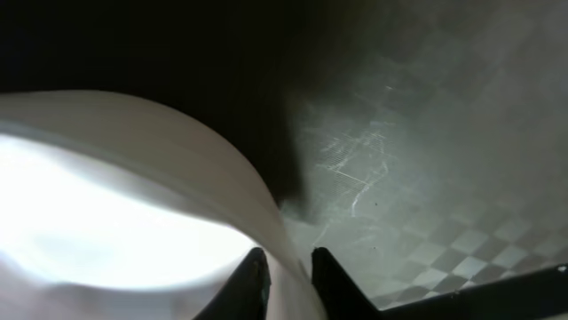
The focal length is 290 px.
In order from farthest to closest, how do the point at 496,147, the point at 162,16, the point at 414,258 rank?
the point at 414,258 > the point at 496,147 > the point at 162,16

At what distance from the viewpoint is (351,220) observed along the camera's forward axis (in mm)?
108

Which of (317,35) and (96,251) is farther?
(96,251)

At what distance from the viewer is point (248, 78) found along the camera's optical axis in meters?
0.079

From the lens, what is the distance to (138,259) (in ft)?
0.332

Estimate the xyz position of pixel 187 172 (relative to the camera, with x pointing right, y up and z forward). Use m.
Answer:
(-0.026, -0.003, 0.075)

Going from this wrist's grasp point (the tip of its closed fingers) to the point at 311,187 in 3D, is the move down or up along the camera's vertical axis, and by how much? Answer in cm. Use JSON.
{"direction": "up", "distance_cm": 2.5}

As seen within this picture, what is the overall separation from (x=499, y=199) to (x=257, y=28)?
0.105m

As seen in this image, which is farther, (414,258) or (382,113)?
(414,258)

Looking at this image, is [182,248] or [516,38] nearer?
[516,38]

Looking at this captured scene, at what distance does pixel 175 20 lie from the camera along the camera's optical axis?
0.071 meters

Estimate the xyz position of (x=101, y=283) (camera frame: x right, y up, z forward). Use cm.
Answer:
(-7.0, -4.6, 10.8)

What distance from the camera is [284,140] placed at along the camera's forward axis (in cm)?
9.0

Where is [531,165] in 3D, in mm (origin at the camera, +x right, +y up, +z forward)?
(85, -2, 99)

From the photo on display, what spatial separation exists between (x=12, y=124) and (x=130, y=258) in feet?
0.178

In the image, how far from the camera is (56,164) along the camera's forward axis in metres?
0.076

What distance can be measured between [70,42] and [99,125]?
0.074 feet

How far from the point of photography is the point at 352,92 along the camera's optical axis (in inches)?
3.28

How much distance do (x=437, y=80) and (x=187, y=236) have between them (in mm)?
91

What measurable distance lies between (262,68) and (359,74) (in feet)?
0.089

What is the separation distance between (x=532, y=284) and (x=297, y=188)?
11.9 centimetres

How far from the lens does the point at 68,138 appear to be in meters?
0.071

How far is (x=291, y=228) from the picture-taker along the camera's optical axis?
10.8 centimetres

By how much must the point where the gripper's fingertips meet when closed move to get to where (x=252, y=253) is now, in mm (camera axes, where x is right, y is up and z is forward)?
(-9, 6, -9)

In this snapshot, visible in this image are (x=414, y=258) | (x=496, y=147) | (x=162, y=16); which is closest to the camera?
(x=162, y=16)

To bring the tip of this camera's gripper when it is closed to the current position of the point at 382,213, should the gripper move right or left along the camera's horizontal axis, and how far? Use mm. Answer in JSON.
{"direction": "right", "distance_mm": 36}

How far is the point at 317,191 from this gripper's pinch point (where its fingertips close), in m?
0.026
